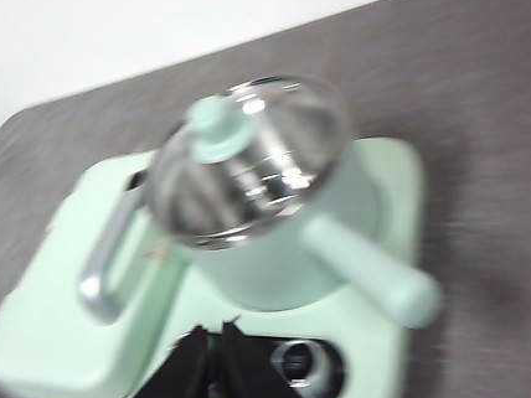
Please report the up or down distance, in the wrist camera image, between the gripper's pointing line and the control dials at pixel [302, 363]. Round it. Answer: down: 0.14 m
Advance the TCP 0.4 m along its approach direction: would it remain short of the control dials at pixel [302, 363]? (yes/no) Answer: no
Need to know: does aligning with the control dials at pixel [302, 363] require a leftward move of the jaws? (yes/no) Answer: no
